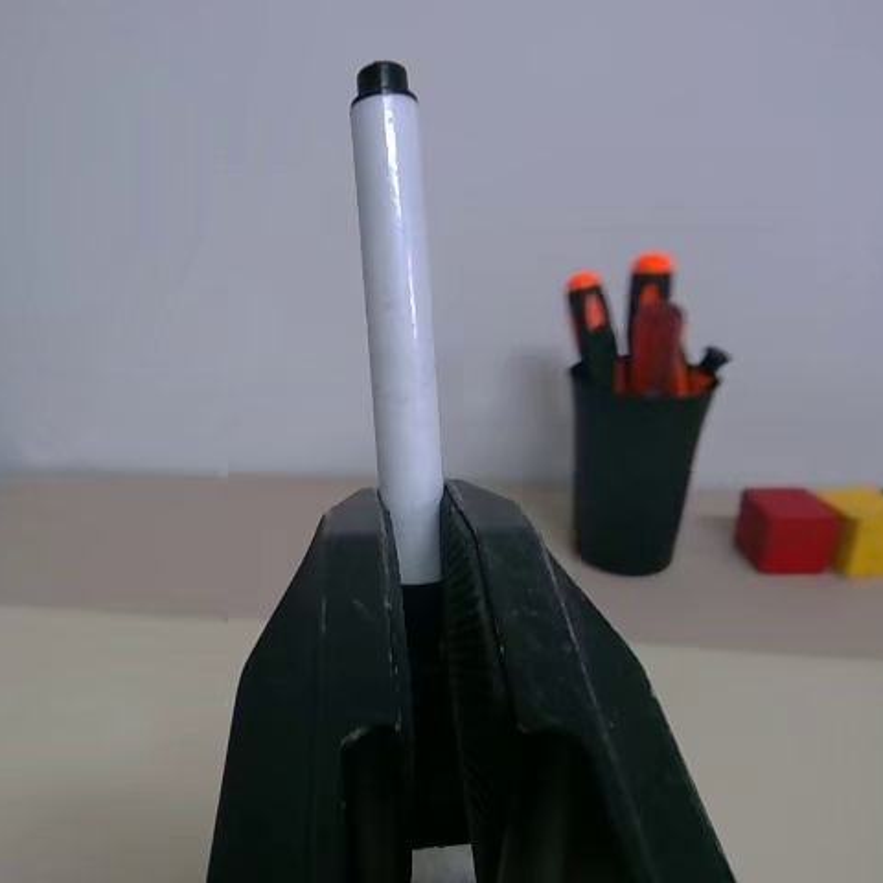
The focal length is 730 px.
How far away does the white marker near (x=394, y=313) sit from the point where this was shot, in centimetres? 9.4 cm.
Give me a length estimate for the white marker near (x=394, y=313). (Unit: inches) 2.5 in.
